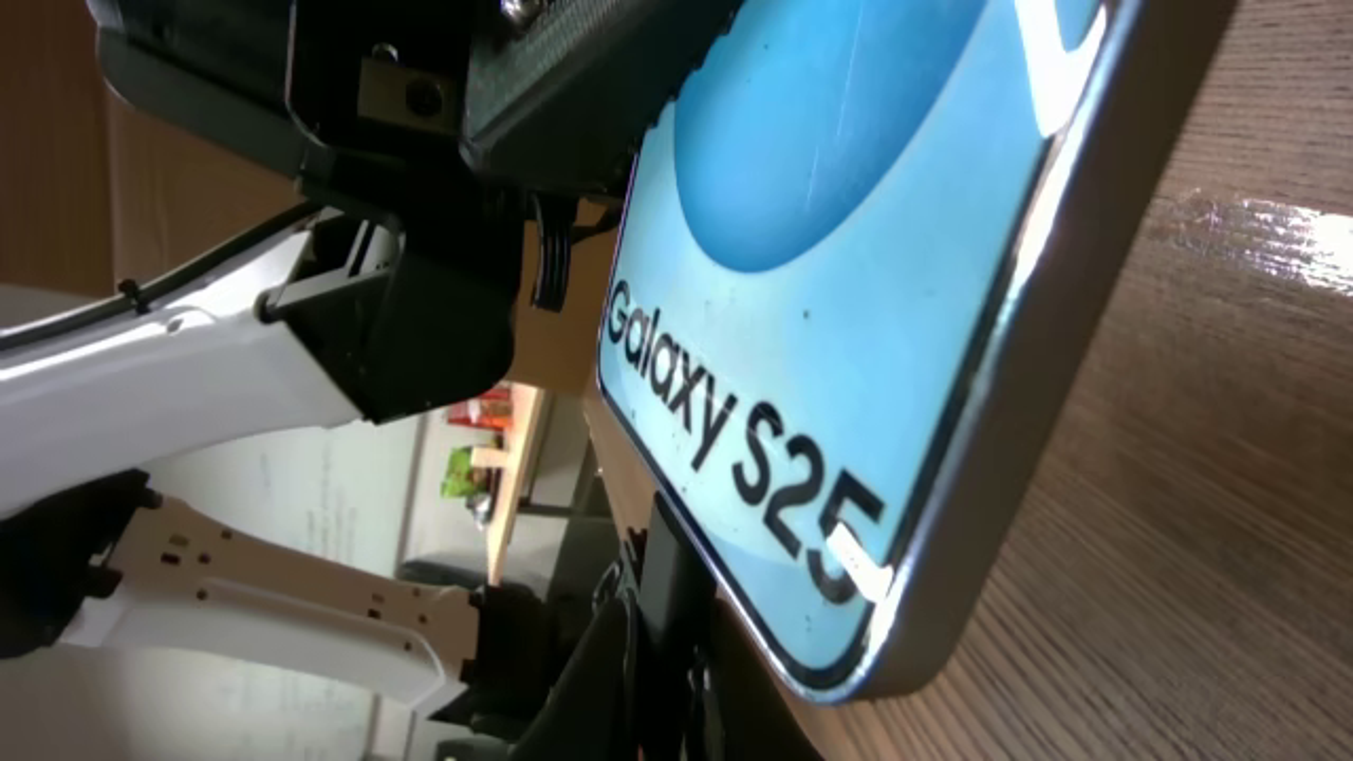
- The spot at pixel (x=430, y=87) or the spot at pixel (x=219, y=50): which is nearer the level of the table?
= spot at pixel (x=430, y=87)
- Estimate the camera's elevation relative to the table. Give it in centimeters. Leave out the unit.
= 20.3
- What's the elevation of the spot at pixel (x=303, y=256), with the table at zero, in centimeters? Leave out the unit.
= 24.6
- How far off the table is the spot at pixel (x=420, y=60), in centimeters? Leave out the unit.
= 21.2
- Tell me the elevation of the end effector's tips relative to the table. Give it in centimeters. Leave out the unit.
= 16.6
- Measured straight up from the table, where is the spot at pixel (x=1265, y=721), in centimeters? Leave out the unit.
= 0.0
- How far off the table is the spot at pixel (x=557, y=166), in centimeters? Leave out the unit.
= 19.0
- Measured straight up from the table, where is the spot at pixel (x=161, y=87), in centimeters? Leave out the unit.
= 27.7
